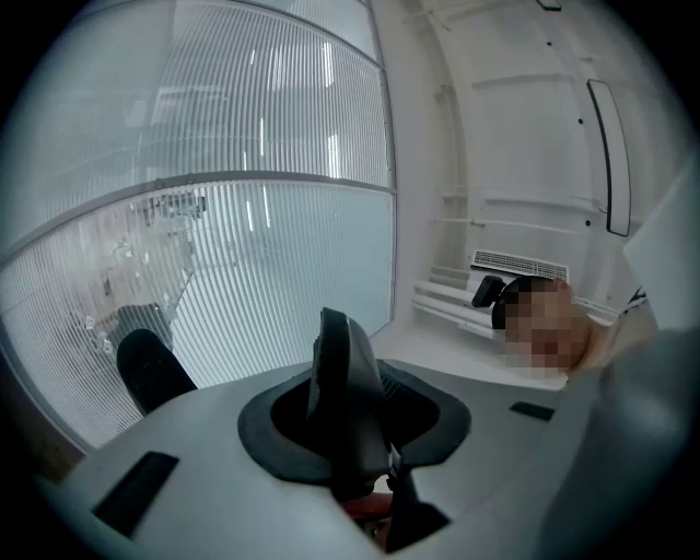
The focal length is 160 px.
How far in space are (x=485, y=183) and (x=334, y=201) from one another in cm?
173.3

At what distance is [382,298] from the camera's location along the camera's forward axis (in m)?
1.292

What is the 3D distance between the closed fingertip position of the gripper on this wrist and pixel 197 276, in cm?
68.5

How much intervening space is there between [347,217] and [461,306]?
4.313ft

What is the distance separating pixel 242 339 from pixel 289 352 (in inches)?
10.50

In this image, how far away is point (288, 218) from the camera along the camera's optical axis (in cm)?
68.3

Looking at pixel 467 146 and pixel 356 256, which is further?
pixel 467 146

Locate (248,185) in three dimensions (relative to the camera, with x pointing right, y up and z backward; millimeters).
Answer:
(-403, 373, -539)

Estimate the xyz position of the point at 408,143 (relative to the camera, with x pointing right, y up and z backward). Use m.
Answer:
(0.470, 1.116, -1.088)

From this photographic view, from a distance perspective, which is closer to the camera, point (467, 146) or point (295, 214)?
point (295, 214)

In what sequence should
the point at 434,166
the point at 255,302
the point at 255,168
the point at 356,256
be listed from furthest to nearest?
the point at 434,166 > the point at 356,256 > the point at 255,302 > the point at 255,168

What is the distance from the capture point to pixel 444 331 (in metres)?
1.576

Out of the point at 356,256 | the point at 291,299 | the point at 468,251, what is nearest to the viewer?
the point at 291,299

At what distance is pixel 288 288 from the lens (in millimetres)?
751

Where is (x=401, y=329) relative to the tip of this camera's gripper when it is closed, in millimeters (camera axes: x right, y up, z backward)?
(516, -463, -1512)

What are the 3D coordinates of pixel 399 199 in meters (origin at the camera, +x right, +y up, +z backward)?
(0.375, 0.619, -1.172)

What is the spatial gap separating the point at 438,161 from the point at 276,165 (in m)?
1.720

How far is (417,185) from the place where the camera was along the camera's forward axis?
1285 millimetres

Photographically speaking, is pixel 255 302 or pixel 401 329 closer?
pixel 255 302

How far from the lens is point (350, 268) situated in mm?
998

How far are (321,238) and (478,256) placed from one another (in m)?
1.472

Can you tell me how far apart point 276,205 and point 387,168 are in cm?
86.4

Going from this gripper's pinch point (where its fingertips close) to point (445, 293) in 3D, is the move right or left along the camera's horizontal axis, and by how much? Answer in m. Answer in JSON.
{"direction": "right", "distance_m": 0.892}

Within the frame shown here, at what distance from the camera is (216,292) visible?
0.535 meters

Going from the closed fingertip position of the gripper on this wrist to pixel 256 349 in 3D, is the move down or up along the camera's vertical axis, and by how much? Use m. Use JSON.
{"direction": "down", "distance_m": 0.276}

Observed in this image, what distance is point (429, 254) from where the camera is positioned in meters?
1.710

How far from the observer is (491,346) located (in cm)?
127.2
